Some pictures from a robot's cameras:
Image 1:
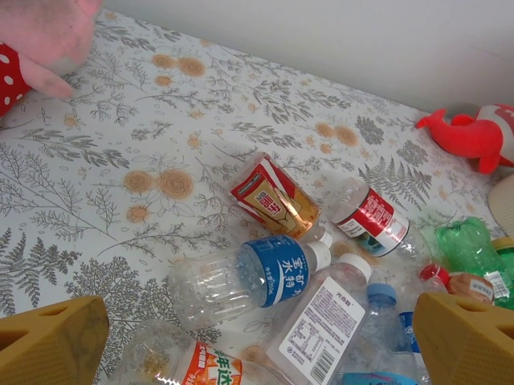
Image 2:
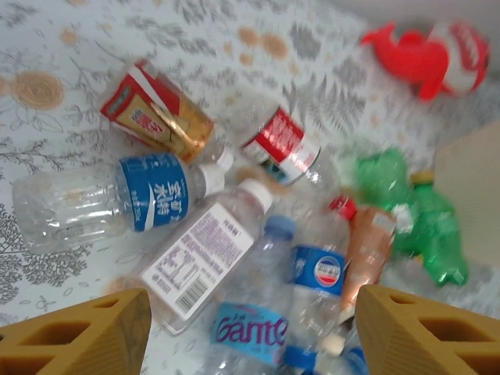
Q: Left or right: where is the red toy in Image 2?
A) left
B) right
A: B) right
